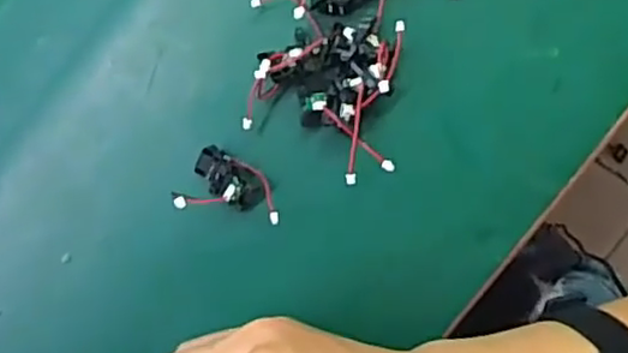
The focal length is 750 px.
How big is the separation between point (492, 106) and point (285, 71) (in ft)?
0.362

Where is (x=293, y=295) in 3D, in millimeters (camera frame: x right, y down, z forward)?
(-11, 63, 405)

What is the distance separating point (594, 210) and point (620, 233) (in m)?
0.050

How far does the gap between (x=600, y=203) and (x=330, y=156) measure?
2.670ft

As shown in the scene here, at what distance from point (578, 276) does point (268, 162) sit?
283 millimetres

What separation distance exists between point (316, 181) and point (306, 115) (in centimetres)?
3.5

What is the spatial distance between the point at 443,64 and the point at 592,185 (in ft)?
2.541

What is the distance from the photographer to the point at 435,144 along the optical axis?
0.403 m

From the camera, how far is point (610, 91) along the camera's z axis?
0.397m

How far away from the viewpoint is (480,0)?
1.311 feet

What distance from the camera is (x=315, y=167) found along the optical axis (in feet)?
1.311

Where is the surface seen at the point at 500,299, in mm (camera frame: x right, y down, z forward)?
(125, 83, 531)

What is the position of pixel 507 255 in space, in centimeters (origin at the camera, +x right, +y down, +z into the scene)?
(9.9, 4.0, 40.3)

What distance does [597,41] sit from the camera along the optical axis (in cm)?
39.7

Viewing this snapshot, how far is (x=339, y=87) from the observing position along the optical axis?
38.3cm

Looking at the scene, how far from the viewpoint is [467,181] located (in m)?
0.403

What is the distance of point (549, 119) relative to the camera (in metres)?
0.400

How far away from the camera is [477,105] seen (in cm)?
40.2
